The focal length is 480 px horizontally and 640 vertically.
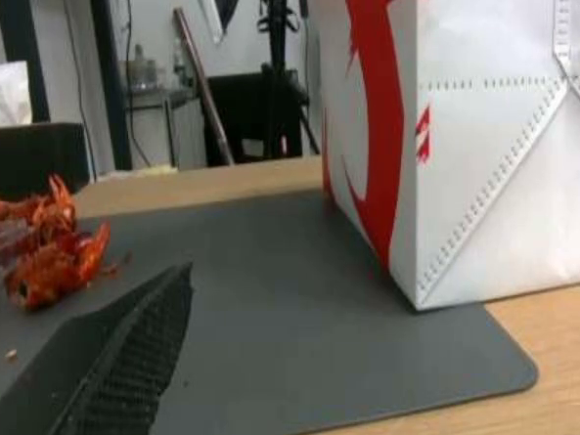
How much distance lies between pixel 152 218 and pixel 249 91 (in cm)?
240.3

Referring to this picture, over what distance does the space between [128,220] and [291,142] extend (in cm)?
208.0

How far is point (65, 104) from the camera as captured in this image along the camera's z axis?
45.13 inches

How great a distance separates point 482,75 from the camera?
0.802 feet

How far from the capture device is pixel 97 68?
141.1cm

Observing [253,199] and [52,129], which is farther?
[52,129]

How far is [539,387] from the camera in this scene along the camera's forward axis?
189mm

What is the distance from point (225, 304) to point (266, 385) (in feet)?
0.32

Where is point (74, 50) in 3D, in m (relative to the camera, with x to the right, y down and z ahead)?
(-0.510, -0.299, 1.230)

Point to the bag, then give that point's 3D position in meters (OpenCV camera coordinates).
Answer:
[542, 101], at (0.140, -0.049, 0.251)

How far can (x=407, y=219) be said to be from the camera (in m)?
0.26

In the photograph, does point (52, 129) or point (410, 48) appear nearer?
point (410, 48)

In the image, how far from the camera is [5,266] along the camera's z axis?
394 mm

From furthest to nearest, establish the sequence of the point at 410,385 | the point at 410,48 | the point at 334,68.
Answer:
the point at 334,68 > the point at 410,48 > the point at 410,385

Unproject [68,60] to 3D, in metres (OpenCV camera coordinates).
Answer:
(-0.503, -0.270, 1.180)

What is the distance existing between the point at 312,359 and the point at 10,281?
228 mm

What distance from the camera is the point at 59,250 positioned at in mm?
384

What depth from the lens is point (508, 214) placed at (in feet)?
0.85
